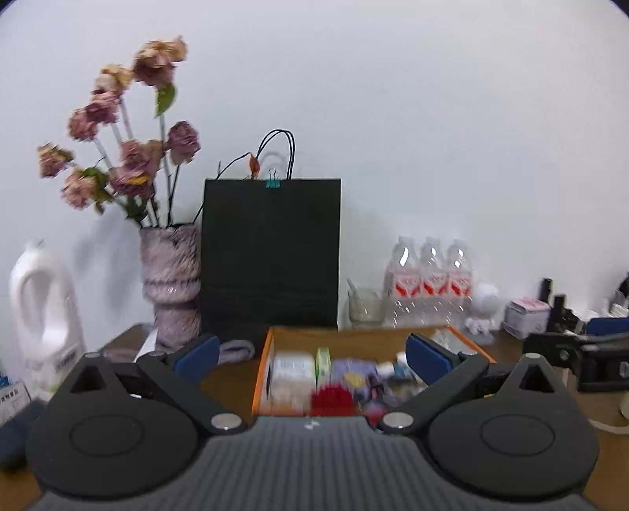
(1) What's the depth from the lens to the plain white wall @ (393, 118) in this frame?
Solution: Around 0.555 m.
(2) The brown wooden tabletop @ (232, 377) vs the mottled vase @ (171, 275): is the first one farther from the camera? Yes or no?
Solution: No
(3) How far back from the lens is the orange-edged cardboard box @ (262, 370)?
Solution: Estimated at 0.350 m.
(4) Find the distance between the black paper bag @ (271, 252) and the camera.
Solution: Roughly 0.505 m.
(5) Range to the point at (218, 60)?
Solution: Somewhere near 0.538 m.
